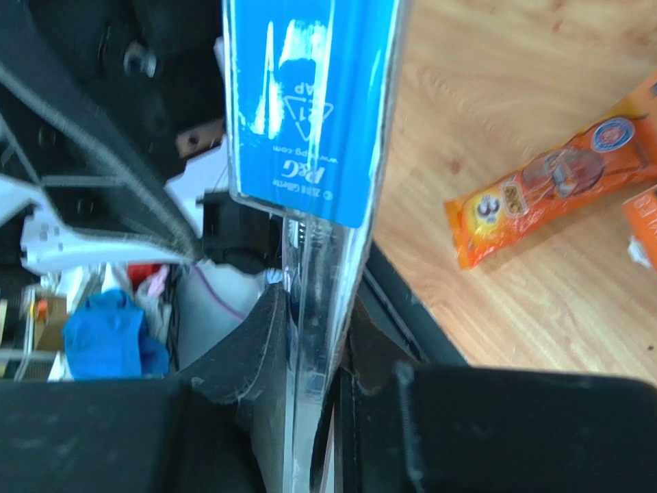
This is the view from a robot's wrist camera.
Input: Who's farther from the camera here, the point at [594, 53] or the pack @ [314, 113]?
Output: It's the point at [594, 53].
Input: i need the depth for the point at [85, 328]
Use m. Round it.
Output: About 0.75 m.
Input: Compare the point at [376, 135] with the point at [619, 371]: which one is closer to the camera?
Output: Going with the point at [376, 135].
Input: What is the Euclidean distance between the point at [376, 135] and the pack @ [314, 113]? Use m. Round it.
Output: About 0.01 m, straight-line.
